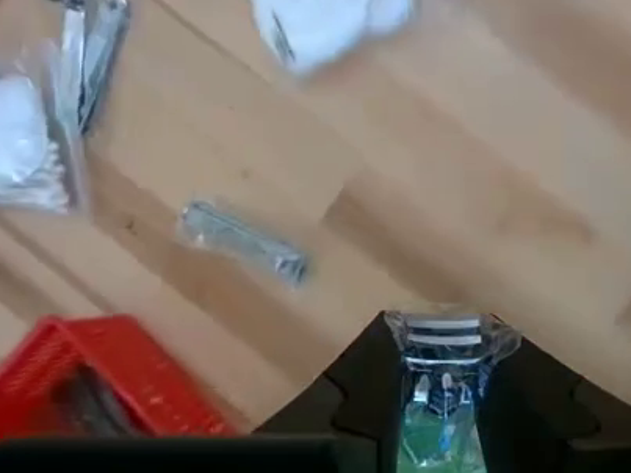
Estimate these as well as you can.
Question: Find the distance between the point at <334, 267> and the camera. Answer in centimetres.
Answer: The depth is 28.4 cm.

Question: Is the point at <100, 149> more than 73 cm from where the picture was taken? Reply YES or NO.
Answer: NO

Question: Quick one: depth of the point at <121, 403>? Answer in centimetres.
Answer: Around 32.5 cm.

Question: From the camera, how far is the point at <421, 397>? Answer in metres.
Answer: Roughly 0.088 m from the viewpoint.

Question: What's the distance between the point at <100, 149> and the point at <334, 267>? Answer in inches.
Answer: It's about 6.0 in.

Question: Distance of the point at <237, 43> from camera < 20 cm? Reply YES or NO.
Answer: NO

